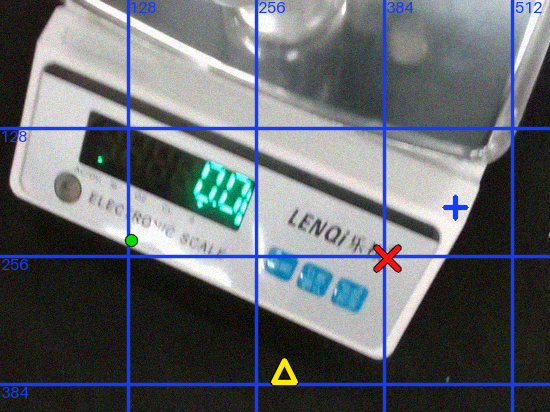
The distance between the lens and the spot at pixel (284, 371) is 25.1 cm.
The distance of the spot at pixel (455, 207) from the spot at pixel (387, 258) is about 3.4 cm.
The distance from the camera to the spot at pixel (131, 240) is 23.8 cm.
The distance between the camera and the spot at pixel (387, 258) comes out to 21.7 cm.
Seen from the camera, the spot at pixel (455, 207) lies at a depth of 20.8 cm.
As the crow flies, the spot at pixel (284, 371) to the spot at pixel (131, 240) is 9.5 cm.
